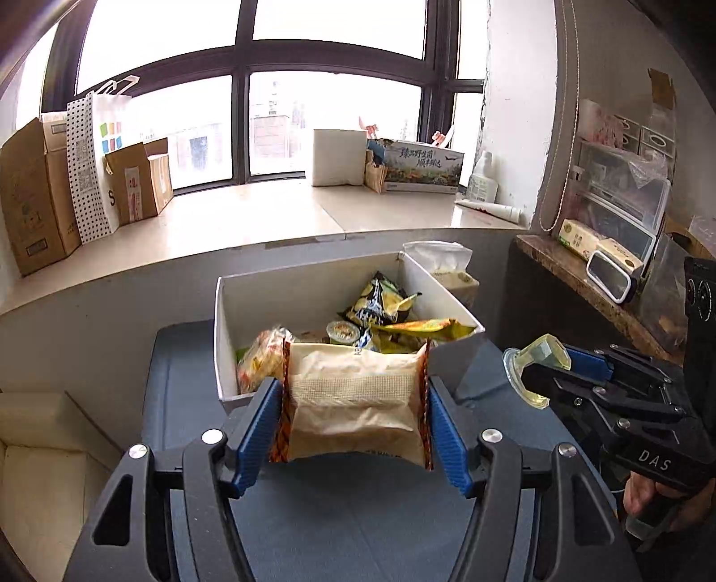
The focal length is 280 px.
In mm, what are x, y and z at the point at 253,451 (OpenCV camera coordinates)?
(-33, 47, 78)

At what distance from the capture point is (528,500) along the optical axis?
0.733 ft

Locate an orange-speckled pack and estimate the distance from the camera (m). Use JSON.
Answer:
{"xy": [260, 363], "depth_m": 0.296}

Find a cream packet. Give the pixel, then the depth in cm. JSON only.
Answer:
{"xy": [354, 403], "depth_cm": 11.2}

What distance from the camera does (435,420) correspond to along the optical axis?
0.10 metres

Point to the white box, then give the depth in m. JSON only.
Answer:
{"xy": [309, 291], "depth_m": 0.411}

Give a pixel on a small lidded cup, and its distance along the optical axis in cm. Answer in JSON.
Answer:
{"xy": [343, 331], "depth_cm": 38.5}

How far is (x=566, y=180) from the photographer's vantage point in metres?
0.53

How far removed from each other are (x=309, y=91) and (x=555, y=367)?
1024 millimetres

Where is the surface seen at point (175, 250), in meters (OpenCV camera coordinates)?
(-0.304, -0.102, 0.392)

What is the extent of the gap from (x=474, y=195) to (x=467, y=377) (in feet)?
2.03

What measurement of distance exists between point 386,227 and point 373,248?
51 millimetres

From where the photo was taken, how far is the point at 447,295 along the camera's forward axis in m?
0.35

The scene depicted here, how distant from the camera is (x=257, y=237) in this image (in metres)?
0.44

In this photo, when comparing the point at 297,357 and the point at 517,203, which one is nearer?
the point at 297,357

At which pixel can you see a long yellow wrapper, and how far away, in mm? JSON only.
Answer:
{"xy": [425, 329], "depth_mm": 296}

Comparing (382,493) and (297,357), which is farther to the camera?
(382,493)

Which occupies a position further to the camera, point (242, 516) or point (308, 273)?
point (308, 273)

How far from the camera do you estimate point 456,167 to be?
783 mm

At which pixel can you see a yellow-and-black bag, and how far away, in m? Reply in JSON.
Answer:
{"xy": [381, 300], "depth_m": 0.400}

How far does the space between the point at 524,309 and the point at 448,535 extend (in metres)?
0.89

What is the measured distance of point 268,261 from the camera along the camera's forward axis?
44.4 centimetres

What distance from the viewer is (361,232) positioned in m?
0.48
